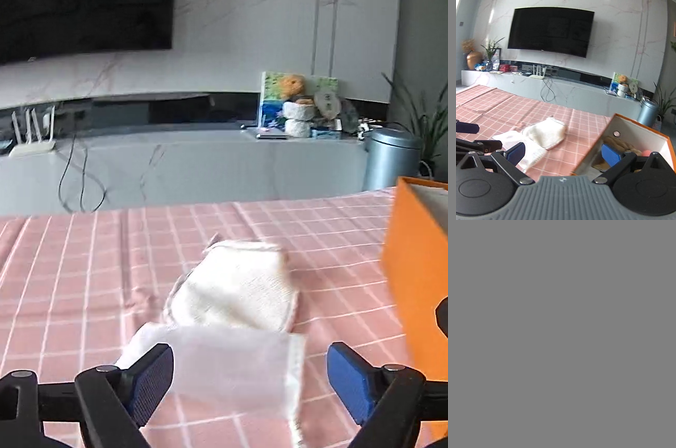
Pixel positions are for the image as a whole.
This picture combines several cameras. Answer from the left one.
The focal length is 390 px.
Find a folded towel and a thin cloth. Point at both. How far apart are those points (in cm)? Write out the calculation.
Folded towel: pixel (235, 286), depth ~ 39.3 cm
Thin cloth: pixel (233, 369), depth ~ 30.7 cm
Gap in the image plane ~ 6.2 cm
Depth gap = 39.3 - 30.7 = 8.6 cm
Straight-line distance = sqrt(gap in the image plane**2 + depth gap**2) = sqrt(6.2**2 + 8.6**2) = 10.6 cm
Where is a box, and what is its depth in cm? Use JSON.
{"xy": [420, 275], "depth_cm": 33.8}
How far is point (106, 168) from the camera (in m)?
1.428
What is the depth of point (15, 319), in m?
0.342
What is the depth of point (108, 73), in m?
1.467
